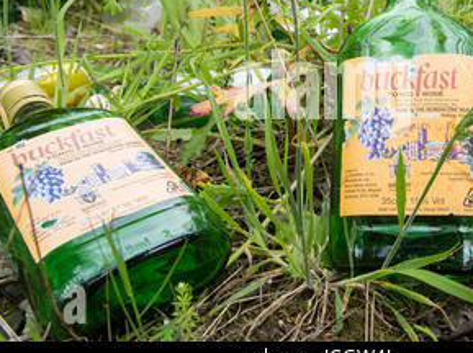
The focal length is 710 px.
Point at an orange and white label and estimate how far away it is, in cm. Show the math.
Pixel: (79, 180)
Edges: (2, 196), (164, 164)
Size in pixels = √((164 − 2)² + (196 − 164)²) = 165 px
True size ≈ 8.6 cm
Distance = focal length × true size / size in pixels = 710 × 8.6 / 165 = 37.0 cm
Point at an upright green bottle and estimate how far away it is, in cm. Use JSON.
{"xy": [414, 126], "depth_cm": 36.8}
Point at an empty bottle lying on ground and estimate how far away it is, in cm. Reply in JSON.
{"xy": [94, 214], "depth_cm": 35.1}
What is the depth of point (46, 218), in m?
0.352
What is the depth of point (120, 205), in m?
0.355
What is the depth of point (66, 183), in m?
0.363
